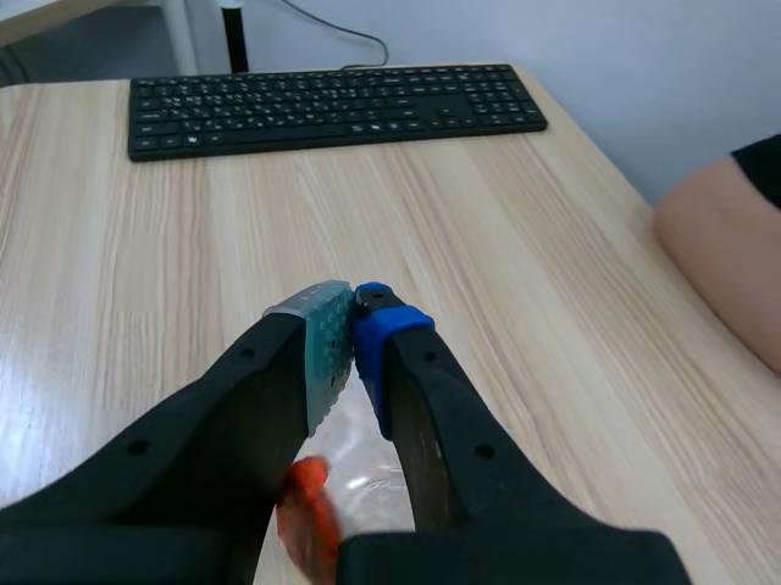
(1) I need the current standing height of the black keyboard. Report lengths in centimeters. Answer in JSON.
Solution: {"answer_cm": 1.9}
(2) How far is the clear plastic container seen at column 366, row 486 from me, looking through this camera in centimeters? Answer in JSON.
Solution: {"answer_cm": 26.0}
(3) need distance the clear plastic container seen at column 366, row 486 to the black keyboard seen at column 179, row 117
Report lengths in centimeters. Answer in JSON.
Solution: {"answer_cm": 37.1}
